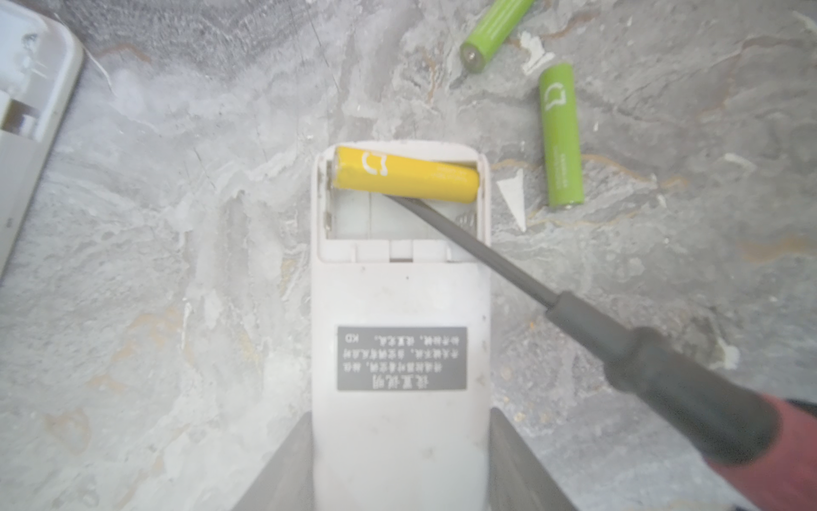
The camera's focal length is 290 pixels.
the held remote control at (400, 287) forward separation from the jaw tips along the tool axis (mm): 8
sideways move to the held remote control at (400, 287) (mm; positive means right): 1
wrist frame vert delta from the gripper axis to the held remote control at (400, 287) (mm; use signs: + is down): -45
